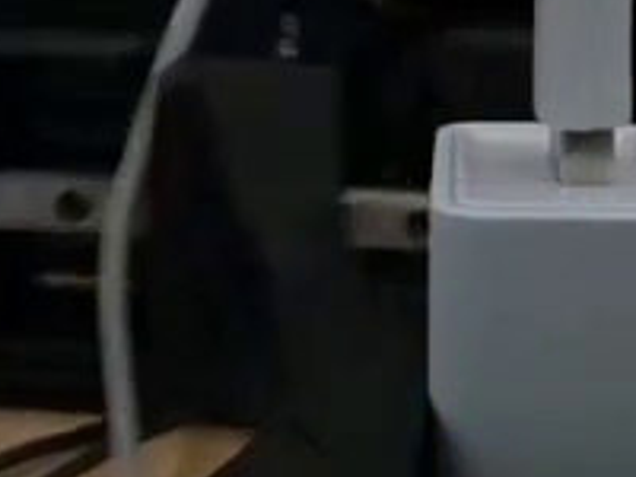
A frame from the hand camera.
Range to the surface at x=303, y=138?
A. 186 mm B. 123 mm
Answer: A.
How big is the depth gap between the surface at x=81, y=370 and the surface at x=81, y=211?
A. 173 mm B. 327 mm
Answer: B.
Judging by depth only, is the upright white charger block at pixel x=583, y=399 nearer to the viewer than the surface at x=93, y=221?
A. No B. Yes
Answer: B.
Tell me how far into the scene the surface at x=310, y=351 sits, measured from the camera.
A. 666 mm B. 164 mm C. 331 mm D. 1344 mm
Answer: B.
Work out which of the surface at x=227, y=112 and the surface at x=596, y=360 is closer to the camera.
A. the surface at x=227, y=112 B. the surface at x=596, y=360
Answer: B.
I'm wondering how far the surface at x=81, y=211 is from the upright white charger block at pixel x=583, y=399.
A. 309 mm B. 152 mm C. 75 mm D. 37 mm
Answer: B.
